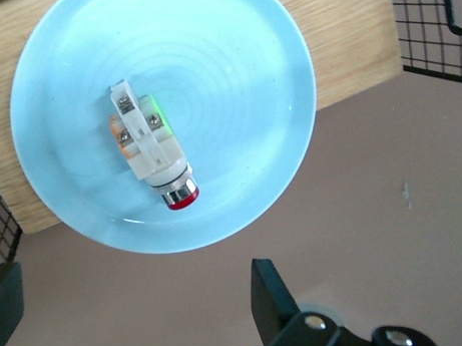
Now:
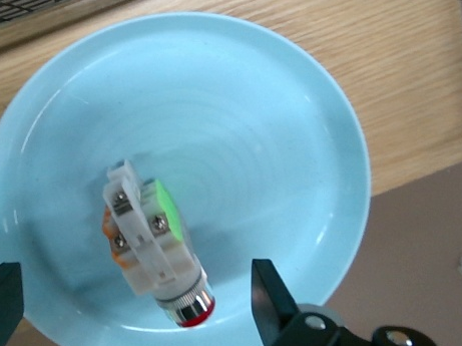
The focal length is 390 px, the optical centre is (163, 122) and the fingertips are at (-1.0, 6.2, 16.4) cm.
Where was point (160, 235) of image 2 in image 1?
[155, 129]
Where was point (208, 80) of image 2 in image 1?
[188, 13]
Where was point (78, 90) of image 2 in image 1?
[84, 23]
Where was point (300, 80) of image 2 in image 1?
[260, 12]
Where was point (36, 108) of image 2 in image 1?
[51, 38]
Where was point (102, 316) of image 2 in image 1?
[109, 213]
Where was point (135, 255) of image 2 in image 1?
[137, 145]
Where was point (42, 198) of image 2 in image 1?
[58, 114]
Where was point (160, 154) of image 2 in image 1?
[151, 75]
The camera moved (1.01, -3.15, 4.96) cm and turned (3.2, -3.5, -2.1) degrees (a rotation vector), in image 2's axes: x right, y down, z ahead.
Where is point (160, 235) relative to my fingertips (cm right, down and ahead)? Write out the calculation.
Match in image 1: (155, 129)
Lens distortion: small
With the camera's turn undone = (155, 129) rotated by (-3.2, 3.5, 2.1) degrees = (178, 151)
Shift in y = 151 - 235 = -84 px
Pixels from centre = 151 - 122 = 29 px
Depth = (focal length * move down - pixels from centre * move ahead) / shift = (390 * (-3.15) - 29 * 4.96) / (-84) = (-1228.5 - 143.84) / (-84) = -1372.34 / (-84) = 16.3 cm
Right of the camera = (x - centre x) * depth / focal length = (160 - 163) * 16.3 / 390 = -0.1 cm
Down from the camera = (y - centre y) * depth / focal length = (235 - 122) * 16.3 / 390 = 4.7 cm
Offset = (right, down, depth) - fingertips = (-0.1, 4.7, 16.3) - (-1.0, 6.2, 16.4) = (0.9, -1.5, -0.1) cm
Would the fingertips close on that exact spot? maybe
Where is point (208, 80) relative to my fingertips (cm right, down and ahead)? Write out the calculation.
Match in image 1: (188, 13)
Lens distortion: small
With the camera's turn undone = (188, 13) rotated by (-3.2, 3.5, 2.1) degrees = (215, 37)
Shift in y = 37 - 80 = -43 px
Pixels from centre = 37 - 122 = -85 px
Depth = (focal length * move down - pixels from centre * move ahead) / shift = (390 * (-3.15) - (-85) * 4.96) / (-43) = (-1228.5 - (-421.6)) / (-43) = -806.9 / (-43) = 18.8 cm
Right of the camera = (x - centre x) * depth / focal length = (208 - 163) * 18.8 / 390 = 2.2 cm
Down from the camera = (y - centre y) * depth / focal length = (80 - 122) * 18.8 / 390 = -2.0 cm
Offset = (right, down, depth) - fingertips = (2.2, -2.0, 18.8) - (-1.0, 6.2, 16.4) = (3.2, -8.2, 2.4) cm
Would the fingertips close on that exact spot? no
